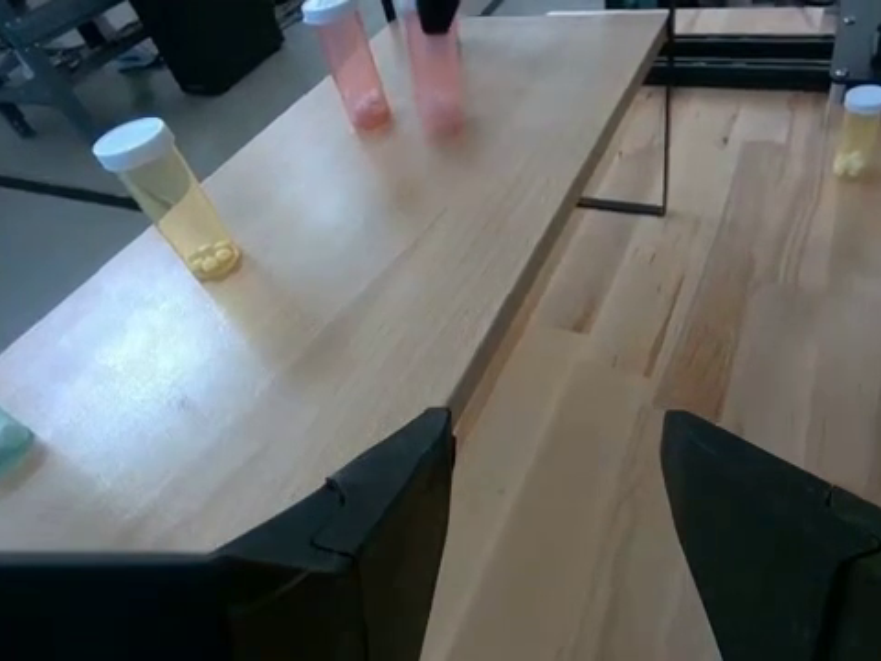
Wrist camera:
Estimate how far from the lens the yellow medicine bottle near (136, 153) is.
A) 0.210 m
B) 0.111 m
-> A) 0.210 m
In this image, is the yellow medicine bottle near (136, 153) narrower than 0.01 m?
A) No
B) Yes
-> A) No
